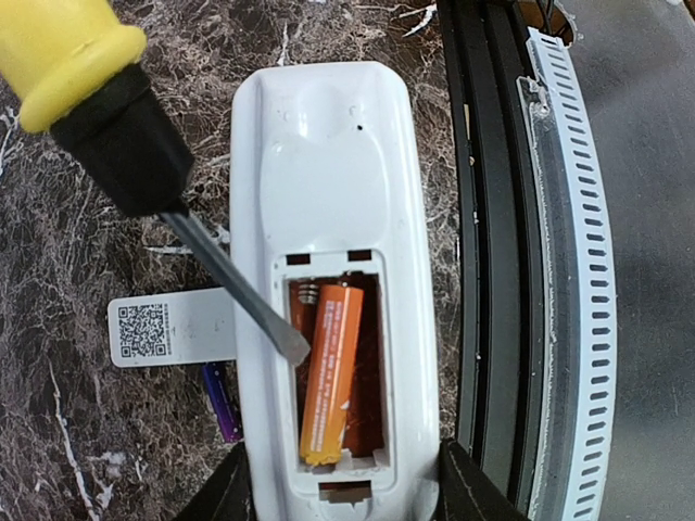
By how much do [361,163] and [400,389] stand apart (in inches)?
2.08

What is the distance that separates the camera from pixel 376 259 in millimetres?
83

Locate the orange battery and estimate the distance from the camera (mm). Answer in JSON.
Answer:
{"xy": [329, 368], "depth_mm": 80}

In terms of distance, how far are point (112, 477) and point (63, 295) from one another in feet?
0.365

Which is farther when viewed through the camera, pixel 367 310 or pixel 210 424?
pixel 210 424

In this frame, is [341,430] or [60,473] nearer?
[341,430]

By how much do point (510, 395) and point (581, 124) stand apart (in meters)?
0.212

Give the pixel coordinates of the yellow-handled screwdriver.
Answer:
(119, 119)

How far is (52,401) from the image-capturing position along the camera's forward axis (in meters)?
0.168

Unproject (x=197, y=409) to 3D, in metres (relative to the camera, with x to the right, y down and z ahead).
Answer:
(-0.075, 0.079, 0.178)

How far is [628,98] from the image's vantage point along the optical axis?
255 millimetres

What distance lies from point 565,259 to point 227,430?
0.225 meters

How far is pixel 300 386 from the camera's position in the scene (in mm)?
84

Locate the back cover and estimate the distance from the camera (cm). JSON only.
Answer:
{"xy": [174, 331], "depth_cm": 16.5}

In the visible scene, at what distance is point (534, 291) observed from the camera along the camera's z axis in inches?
8.17

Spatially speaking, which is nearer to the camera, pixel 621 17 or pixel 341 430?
pixel 341 430

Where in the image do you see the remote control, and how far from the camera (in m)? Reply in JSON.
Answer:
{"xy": [326, 142], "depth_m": 0.086}

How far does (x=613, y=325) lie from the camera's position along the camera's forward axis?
207mm

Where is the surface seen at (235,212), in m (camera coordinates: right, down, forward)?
(-0.025, -0.012, 0.087)

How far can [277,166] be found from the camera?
85 millimetres

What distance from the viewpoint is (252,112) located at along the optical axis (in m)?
0.090
